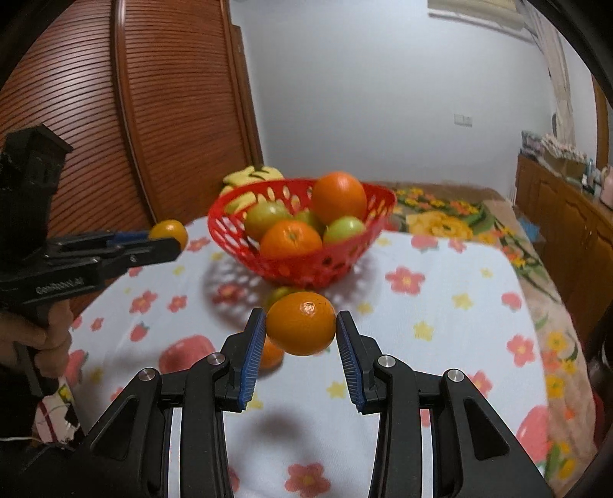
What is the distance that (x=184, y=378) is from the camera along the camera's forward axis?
0.070 meters

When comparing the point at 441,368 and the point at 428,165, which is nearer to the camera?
the point at 441,368

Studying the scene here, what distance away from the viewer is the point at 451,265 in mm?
291

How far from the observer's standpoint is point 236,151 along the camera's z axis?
1.173m

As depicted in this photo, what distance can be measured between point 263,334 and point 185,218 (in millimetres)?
975

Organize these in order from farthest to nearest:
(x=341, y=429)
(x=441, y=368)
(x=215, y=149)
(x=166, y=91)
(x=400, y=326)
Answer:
1. (x=215, y=149)
2. (x=166, y=91)
3. (x=400, y=326)
4. (x=441, y=368)
5. (x=341, y=429)

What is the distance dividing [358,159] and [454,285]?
195.0 centimetres

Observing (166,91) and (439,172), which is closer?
(166,91)

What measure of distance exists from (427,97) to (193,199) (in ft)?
6.117

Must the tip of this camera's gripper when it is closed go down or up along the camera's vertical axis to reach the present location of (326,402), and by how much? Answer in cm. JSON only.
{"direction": "down", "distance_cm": 9.2}

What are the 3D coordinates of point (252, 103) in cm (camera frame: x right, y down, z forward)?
(-45.7, -145.7, 192.6)

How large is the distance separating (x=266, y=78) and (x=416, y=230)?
1.965m

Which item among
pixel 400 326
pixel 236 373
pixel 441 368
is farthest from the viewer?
pixel 400 326

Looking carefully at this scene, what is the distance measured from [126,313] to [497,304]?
1.734 feet

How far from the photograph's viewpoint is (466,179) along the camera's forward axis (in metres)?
1.627

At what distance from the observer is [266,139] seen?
7.140 feet

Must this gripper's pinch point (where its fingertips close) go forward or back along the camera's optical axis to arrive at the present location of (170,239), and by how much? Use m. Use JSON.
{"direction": "forward", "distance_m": 0.024}

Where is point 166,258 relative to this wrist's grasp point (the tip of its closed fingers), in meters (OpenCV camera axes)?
(-0.098, -0.033, 0.024)

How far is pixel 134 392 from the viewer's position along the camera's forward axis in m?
0.053

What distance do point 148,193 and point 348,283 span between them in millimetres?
815

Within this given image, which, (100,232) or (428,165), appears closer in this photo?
(100,232)

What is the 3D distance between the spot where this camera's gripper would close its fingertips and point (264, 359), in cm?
9.1

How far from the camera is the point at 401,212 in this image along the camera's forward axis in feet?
3.348

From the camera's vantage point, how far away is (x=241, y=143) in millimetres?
1197

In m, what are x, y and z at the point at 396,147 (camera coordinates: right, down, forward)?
(0.827, -0.913, 1.758)

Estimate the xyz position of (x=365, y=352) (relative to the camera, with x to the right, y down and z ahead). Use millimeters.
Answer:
(25, 38, 83)

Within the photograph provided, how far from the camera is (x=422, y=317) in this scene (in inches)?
9.13
